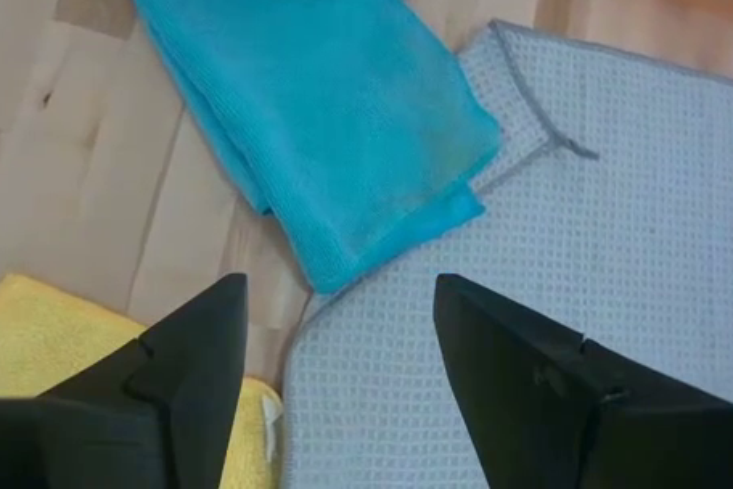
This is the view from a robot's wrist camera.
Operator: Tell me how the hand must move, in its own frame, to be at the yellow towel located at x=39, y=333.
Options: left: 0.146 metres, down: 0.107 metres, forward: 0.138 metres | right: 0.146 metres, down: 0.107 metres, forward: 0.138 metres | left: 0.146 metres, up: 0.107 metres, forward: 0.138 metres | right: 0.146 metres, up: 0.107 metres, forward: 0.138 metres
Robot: left: 0.146 metres, down: 0.107 metres, forward: 0.138 metres
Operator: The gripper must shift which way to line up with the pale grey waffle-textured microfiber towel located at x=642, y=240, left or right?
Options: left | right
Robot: right
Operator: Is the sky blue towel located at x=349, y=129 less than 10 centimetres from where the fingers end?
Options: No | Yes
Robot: No
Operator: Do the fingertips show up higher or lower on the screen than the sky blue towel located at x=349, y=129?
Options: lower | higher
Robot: lower
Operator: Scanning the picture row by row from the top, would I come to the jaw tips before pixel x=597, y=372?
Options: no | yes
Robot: yes
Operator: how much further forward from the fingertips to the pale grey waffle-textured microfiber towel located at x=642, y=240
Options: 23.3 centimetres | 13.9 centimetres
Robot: 23.3 centimetres
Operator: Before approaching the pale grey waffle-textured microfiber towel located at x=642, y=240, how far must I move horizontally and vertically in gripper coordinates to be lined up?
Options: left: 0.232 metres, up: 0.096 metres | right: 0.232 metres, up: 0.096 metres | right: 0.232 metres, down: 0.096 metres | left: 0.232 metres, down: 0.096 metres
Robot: right: 0.232 metres, down: 0.096 metres
